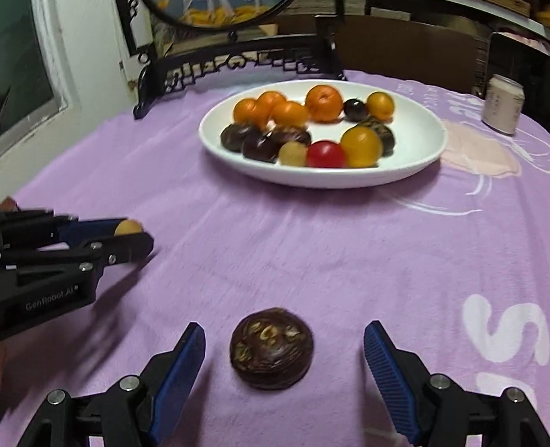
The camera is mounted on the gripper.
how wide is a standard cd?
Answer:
a standard cd is 12 centimeters across.
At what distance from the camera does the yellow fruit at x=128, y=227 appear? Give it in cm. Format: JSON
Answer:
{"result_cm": 17.6}
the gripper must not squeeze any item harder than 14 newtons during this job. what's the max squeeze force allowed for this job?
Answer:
14 newtons
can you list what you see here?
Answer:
there's a white dish of mixed fruit-like items, a dark round item on its own, a small can-like container, a purple cloth and black gripper parts.
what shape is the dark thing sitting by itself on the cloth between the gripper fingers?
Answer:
it's round, like a slightly squashed ball.
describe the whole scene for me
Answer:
a table covered with a purple cloth has a white oval dish of orange, yellow, red and dark round items on it. a dark round item sits alone in front, between two black gripper fingers. another black mechanical arm reaches in from the left, and a small can-like container stands near the back right.
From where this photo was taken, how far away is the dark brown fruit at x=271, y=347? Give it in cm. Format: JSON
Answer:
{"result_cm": 11.4}
